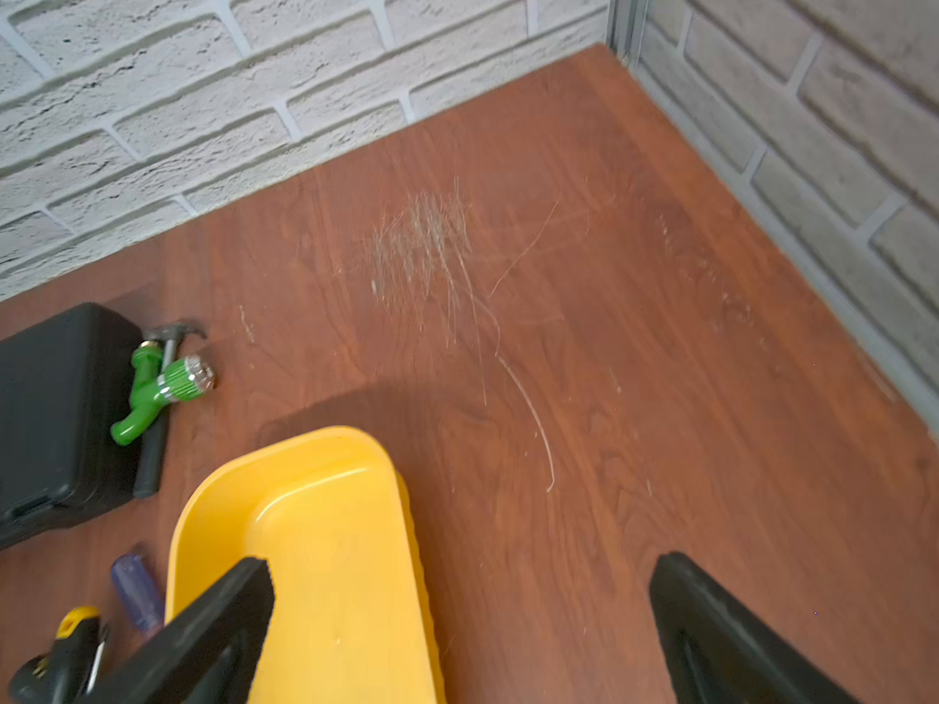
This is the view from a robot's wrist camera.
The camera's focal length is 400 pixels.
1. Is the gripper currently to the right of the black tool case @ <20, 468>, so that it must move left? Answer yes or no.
yes
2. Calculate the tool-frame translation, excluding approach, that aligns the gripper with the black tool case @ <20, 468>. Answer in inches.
The gripper should go 14.7 inches left and 5.7 inches down.
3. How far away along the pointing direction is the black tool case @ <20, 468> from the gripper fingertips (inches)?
It's 7.6 inches.
